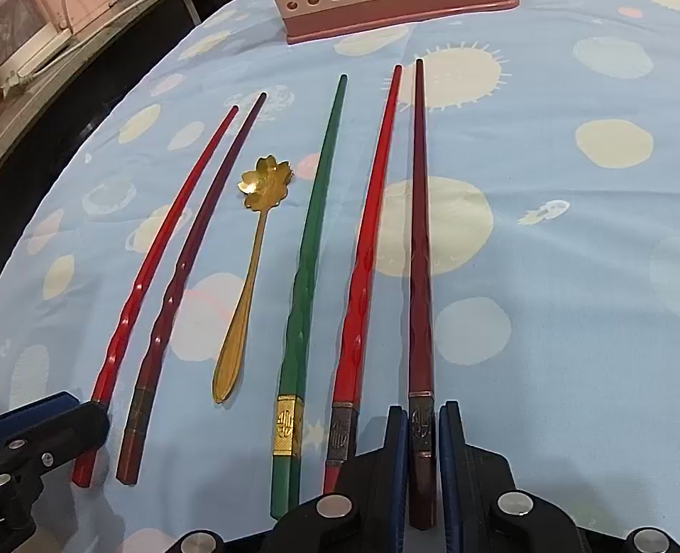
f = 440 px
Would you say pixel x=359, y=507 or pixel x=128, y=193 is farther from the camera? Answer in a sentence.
That would be pixel x=128, y=193.
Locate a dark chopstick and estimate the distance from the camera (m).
x=420, y=260, 0.16 m
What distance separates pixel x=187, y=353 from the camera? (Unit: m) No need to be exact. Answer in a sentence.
I'd estimate 0.17 m.
